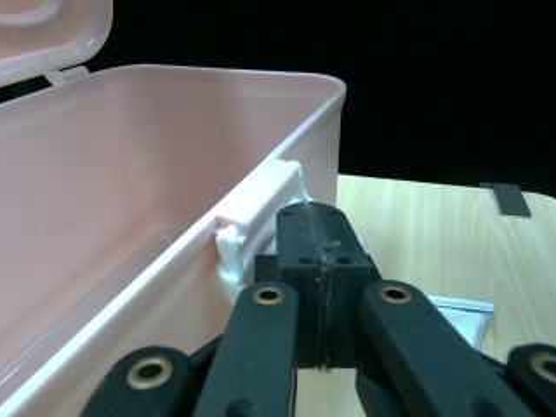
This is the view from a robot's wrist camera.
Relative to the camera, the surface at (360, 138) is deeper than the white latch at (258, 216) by 28.8 inches.
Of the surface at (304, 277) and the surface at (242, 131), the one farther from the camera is the surface at (242, 131).
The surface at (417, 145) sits 30.8 inches from the camera.
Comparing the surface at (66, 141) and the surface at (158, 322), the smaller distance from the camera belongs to the surface at (158, 322).
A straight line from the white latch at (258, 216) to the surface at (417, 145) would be 30.2 inches long.
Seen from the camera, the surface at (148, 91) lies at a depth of 9.5 inches.
